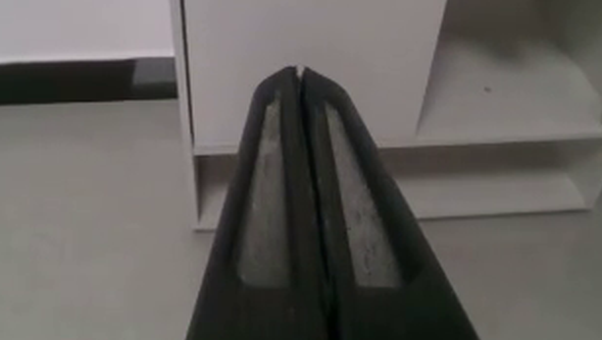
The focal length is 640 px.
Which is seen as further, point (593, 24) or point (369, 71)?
point (593, 24)

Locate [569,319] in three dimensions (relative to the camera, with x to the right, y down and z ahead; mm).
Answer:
(311, 172, 791)

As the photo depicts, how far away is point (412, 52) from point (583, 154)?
0.333 metres

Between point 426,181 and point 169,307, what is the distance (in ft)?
1.195

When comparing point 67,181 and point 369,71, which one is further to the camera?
point 67,181

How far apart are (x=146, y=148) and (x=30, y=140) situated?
17.0 cm

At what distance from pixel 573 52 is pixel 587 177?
164mm

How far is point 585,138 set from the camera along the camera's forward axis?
786mm

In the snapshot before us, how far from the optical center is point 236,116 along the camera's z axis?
0.667m

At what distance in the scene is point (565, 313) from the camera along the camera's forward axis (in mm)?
797

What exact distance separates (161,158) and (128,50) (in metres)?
0.169

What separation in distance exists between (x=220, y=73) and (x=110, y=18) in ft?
1.106

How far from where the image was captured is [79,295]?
0.753 metres

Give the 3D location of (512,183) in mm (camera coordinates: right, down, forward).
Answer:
(278, 16, 881)

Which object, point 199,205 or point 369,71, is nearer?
point 369,71

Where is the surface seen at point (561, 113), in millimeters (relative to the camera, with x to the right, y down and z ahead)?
(312, -70, 799)

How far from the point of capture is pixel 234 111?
66.2 cm

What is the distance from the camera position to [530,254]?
84.4 cm

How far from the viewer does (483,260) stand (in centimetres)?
83.3

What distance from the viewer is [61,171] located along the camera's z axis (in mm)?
871

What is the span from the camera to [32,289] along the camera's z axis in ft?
2.474
